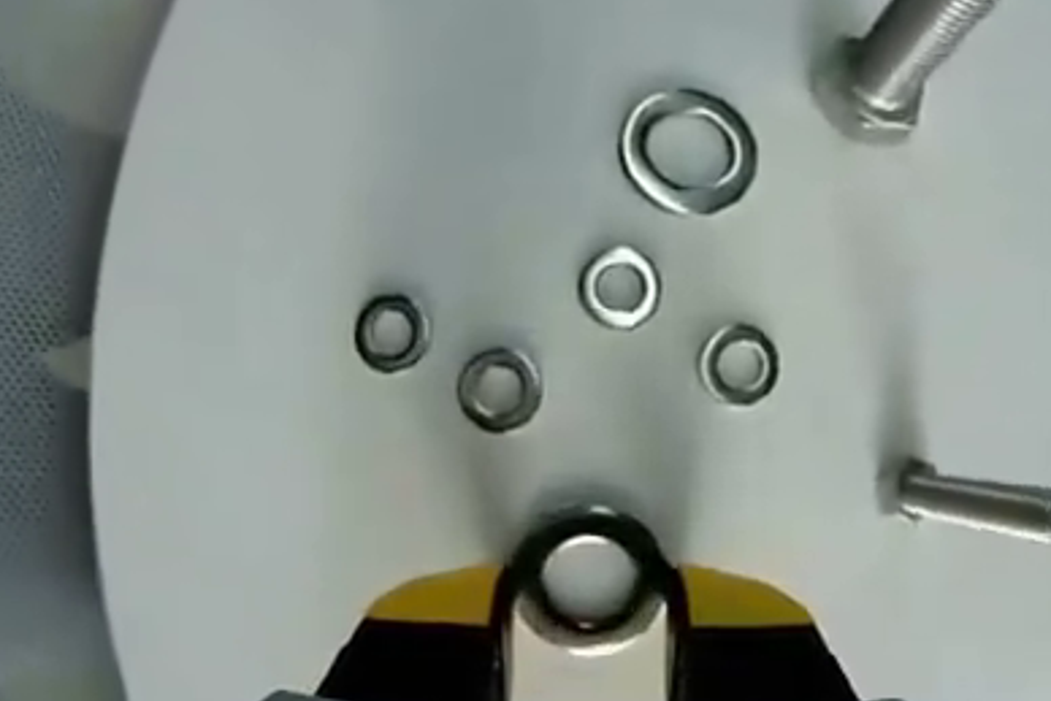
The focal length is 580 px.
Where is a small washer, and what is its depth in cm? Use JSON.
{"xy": [621, 255], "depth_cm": 13.5}
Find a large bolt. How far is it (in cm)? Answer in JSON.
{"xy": [876, 77], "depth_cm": 11.8}
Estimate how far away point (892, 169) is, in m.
0.137
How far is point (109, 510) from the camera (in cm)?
12.7
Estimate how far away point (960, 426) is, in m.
0.125
